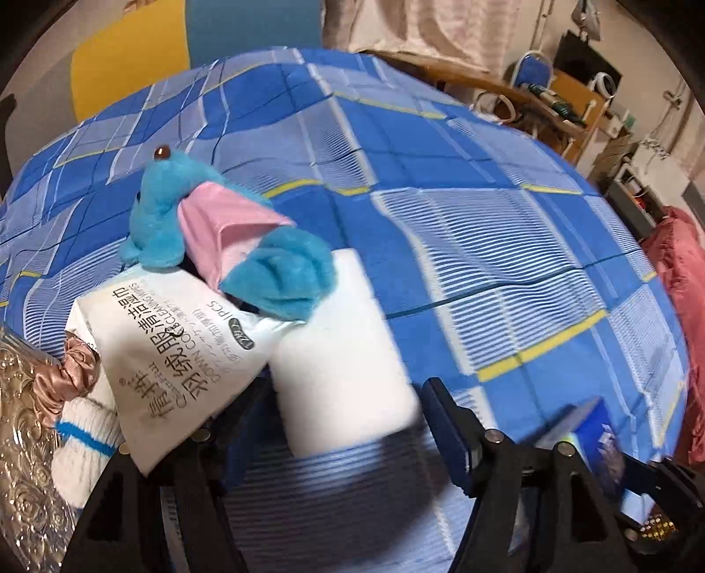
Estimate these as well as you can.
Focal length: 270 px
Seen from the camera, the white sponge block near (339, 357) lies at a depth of 114 millimeters.
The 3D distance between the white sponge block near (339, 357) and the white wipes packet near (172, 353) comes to 68 millimeters.
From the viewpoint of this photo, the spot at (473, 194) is 203 millimeters away.
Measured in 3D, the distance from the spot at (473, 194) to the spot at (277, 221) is 173 millimeters.
